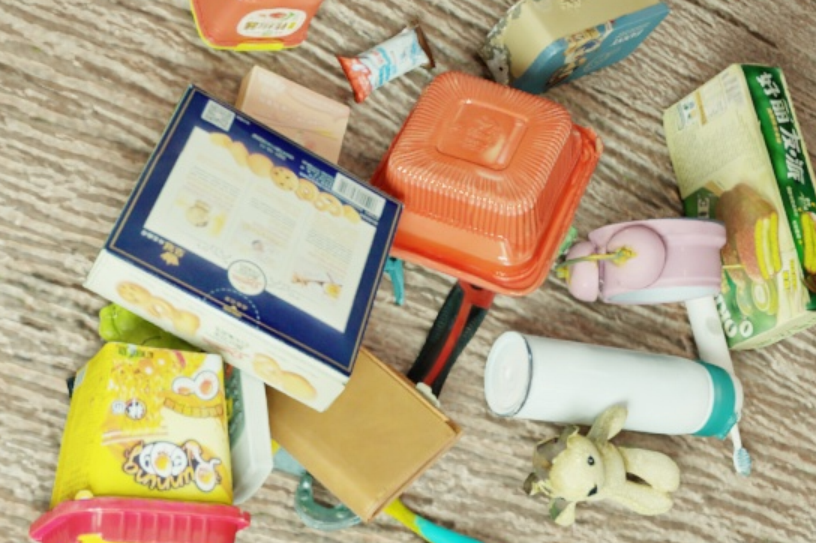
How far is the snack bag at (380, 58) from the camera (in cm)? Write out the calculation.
Edges: (347, 80), (428, 45)
True size parallel to the image plane: about 7.3 cm
Size in the image = sqrt((428 - 347)^2 + (80 - 45)^2) = 88 px
Focal length: about 1380 px
Depth = focal length * true size / size in the image = 1380 * 7.3 / 88 = 114.5 cm
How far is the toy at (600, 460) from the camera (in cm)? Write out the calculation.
Edges: (523, 484), (680, 484)
True size parallel to the image plane: about 12.1 cm
Size in the image = 680 - 523 = 157 px
Depth = focal length * true size / size in the image = 1380 * 12.1 / 157 = 106.4 cm
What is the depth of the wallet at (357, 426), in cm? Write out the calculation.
Edges: (266, 387), (391, 502)
True size parallel to the image plane: about 12.0 cm
Size in the image = sqrt((391 - 266)^2 + (502 - 387)^2) = 170 px
Depth = focal length * true size / size in the image = 1380 * 12.0 / 170 = 97.4 cm
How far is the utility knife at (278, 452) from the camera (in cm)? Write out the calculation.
Edges: (68, 379), (305, 472)
True size parallel to the image plane: about 17.3 cm
Size in the image = sqrt((305 - 68)^2 + (472 - 379)^2) = 255 px
Depth = focal length * true size / size in the image = 1380 * 17.3 / 255 = 93.6 cm
